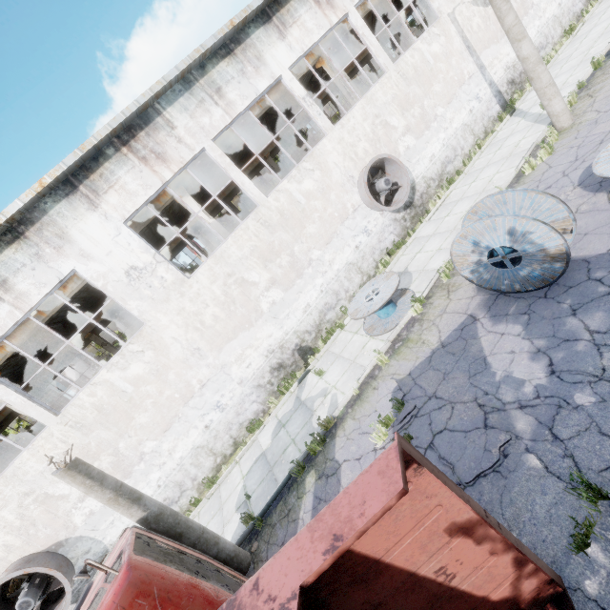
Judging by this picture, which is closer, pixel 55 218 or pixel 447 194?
pixel 55 218

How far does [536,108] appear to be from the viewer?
1298 cm

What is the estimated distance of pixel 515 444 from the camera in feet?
15.7

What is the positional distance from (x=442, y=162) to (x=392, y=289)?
851 cm

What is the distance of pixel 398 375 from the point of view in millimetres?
7789

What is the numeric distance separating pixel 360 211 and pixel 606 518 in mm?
11197

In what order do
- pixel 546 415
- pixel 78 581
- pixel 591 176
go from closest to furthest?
pixel 546 415 < pixel 591 176 < pixel 78 581

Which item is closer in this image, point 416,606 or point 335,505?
point 335,505

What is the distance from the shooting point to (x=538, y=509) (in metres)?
4.02

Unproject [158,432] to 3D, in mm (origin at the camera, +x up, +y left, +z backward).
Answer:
(-4325, 4973, -10367)

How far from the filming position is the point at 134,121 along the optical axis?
967 centimetres

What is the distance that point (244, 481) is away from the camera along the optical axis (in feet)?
31.3

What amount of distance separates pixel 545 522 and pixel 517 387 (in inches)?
82.9

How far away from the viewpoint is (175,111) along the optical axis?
396 inches

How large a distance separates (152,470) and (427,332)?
394 inches

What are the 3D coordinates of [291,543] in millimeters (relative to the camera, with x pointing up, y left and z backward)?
(-1986, 115, -2537)

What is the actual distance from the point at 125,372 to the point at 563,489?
10.9m

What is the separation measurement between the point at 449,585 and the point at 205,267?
9.93m

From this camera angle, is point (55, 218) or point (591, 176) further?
point (55, 218)

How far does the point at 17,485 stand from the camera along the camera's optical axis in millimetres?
9086

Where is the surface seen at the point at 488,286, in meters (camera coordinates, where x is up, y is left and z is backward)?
(0.43, -4.26, -7.09)

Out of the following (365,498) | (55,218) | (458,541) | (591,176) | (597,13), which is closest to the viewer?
(365,498)

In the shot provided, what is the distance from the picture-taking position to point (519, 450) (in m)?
4.68
